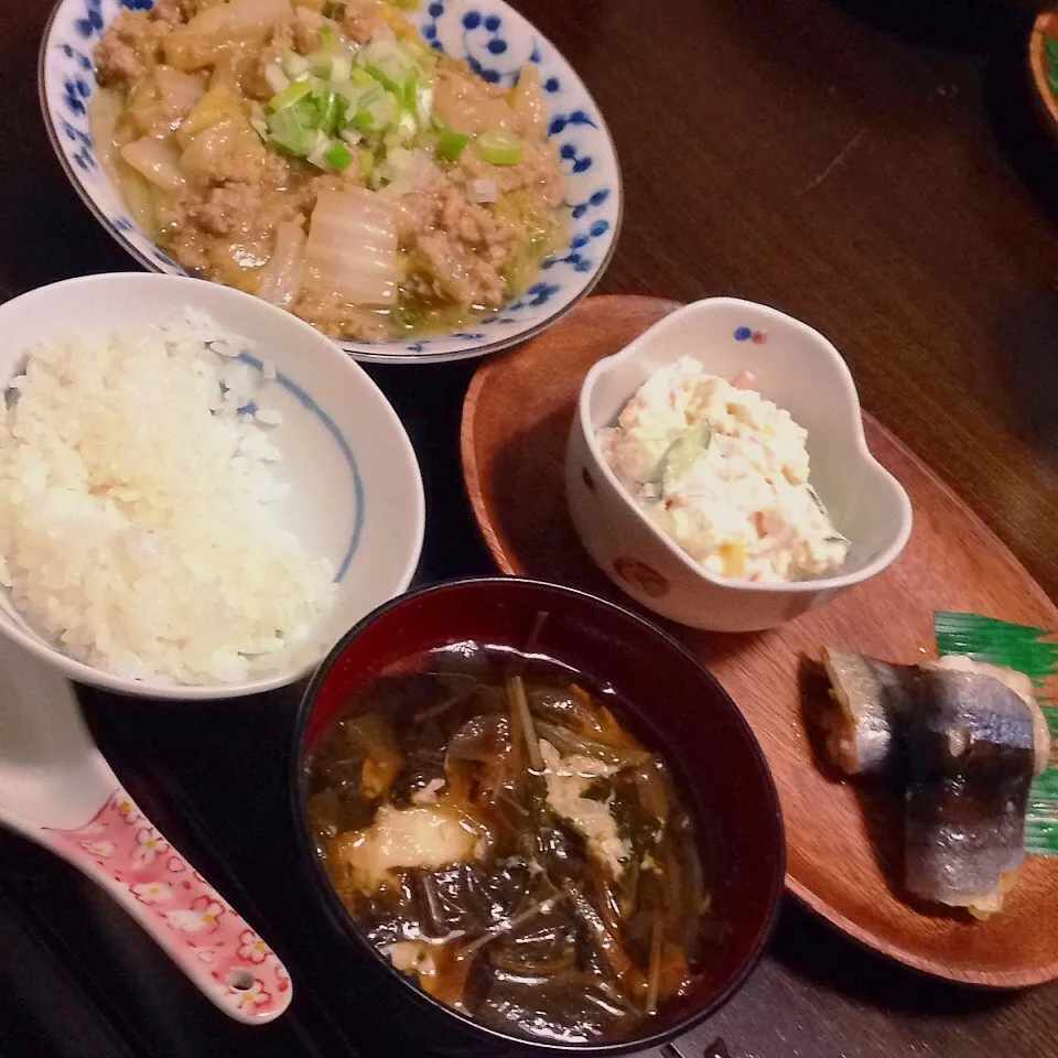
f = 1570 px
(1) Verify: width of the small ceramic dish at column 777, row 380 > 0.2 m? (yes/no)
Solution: No.
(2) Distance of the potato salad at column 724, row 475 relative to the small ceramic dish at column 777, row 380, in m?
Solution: 0.046 m.
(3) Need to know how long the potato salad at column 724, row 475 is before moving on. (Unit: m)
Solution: 0.064 m.
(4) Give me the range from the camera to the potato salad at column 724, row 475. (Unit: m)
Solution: 0.383 m.
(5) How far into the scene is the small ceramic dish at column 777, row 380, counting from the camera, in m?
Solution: 0.416 m.
